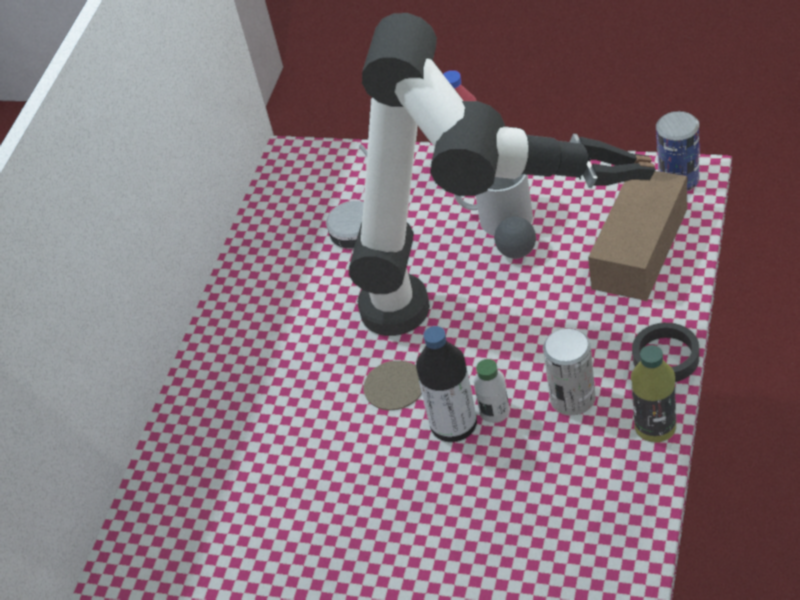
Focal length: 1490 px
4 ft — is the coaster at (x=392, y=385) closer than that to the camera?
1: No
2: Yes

1

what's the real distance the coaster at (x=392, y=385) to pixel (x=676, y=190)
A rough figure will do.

2 ft

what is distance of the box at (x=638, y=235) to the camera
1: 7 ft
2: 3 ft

1

